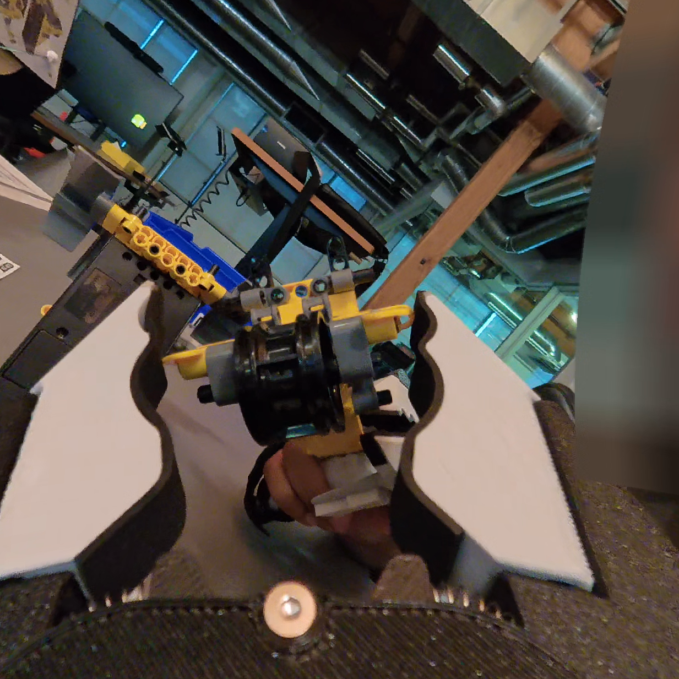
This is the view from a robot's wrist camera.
3D distance between the spot at (380, 53) and the spot at (487, 530) (centimeters): 515
the black wheel hub at (286, 378) depth (from camera) (centimeters): 12
the spot at (487, 530) depth (centimeters): 7
camera depth of the spot at (555, 519) (centimeters): 7
distant one of the spot at (380, 53), the spot at (287, 177): spot at (380, 53)
nearer item, the spot at (261, 189) vs the spot at (316, 320): spot at (316, 320)
sensor-to-spot at (283, 18) distance (centimeters): 429
the black wheel hub at (286, 378)–the spot at (316, 320) distance (centimeters): 2
